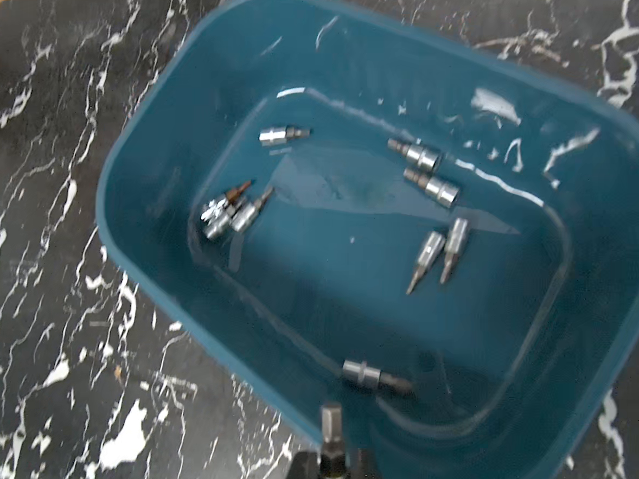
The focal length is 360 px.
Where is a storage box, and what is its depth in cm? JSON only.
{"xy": [144, 202], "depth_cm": 21.8}
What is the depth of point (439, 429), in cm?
18.5
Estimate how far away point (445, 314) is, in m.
0.198
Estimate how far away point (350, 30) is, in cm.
19.1
